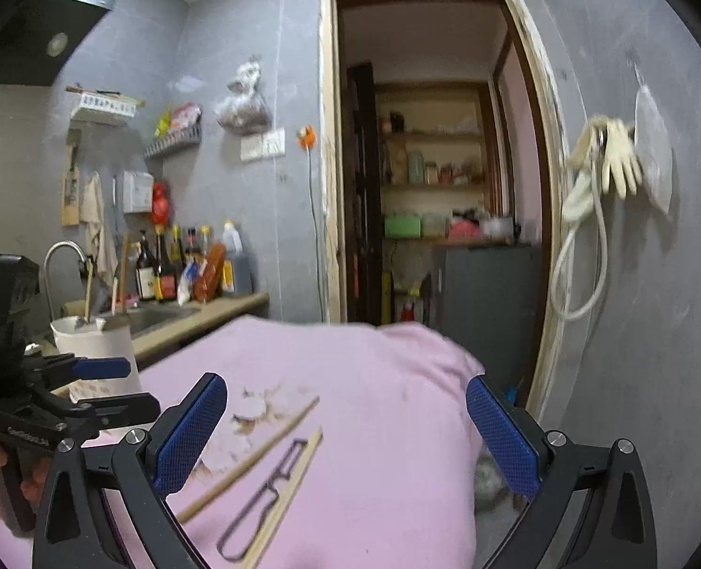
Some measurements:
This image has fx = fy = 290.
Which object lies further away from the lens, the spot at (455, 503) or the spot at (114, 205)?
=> the spot at (114, 205)
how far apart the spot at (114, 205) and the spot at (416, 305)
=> 177.2 cm
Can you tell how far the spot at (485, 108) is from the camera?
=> 164.5 cm
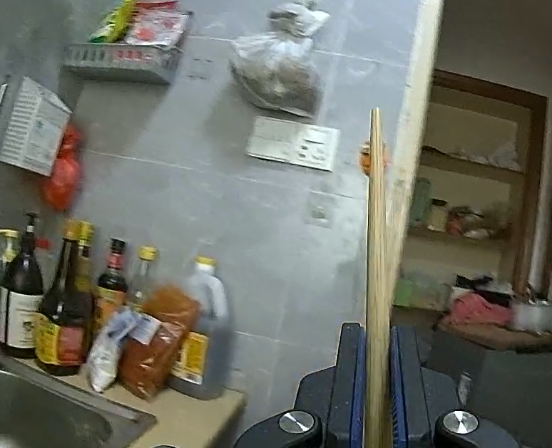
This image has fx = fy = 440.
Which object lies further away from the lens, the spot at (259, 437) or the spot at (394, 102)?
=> the spot at (394, 102)
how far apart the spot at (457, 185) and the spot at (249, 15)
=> 160.0 cm
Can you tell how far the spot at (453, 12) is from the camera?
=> 181.9 cm
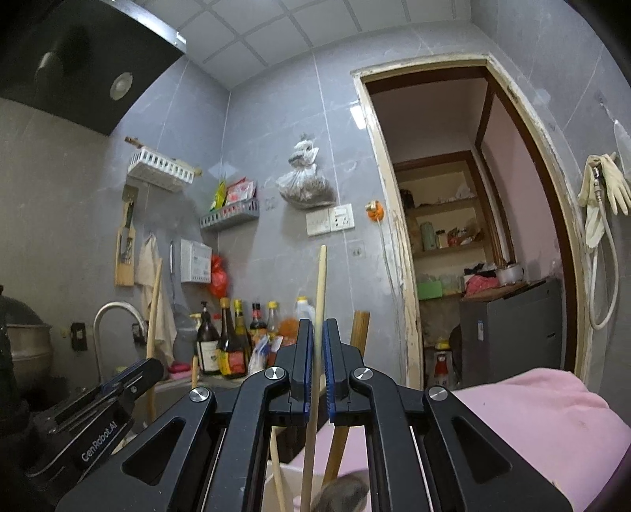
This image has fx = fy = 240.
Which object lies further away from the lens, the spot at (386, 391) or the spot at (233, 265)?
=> the spot at (233, 265)
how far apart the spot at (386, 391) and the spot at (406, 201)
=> 216.1 cm
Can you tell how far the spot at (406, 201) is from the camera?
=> 199.0 cm
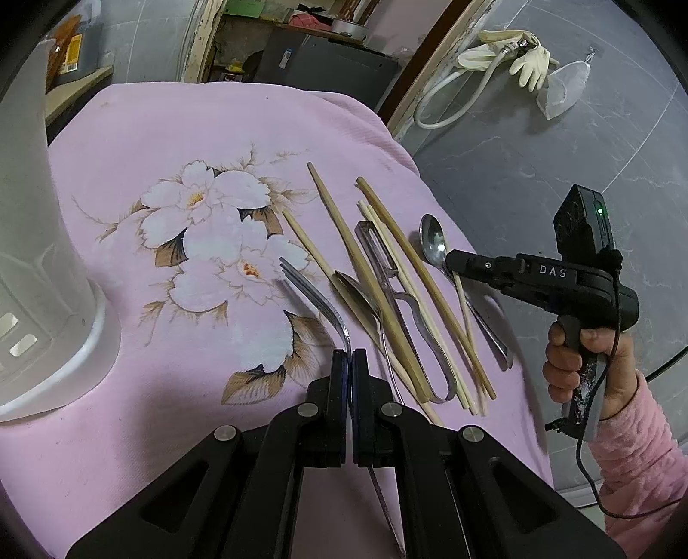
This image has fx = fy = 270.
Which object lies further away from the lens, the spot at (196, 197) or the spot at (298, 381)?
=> the spot at (196, 197)
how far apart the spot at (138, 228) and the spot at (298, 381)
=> 13.7 cm
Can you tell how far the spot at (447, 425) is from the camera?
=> 14.6 cm
